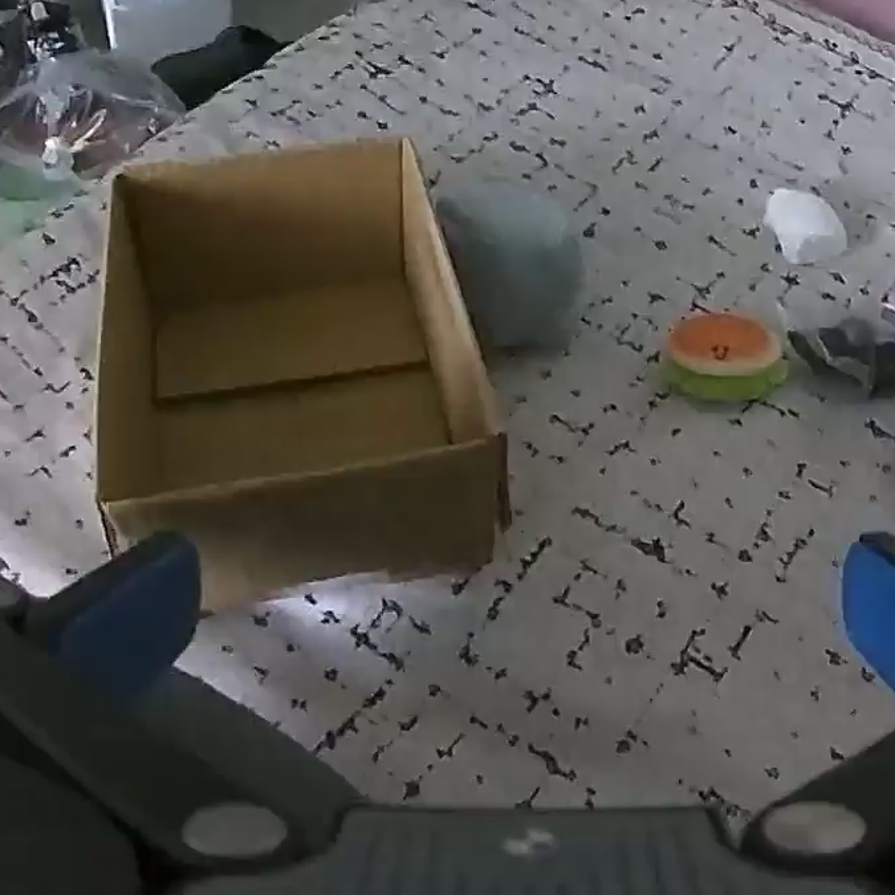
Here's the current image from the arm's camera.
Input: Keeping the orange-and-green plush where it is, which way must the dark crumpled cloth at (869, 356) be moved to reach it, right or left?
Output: left
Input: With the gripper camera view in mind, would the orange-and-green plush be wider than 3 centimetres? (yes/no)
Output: yes
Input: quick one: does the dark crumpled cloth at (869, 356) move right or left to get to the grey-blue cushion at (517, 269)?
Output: left
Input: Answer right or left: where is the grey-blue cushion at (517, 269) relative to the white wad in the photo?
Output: left
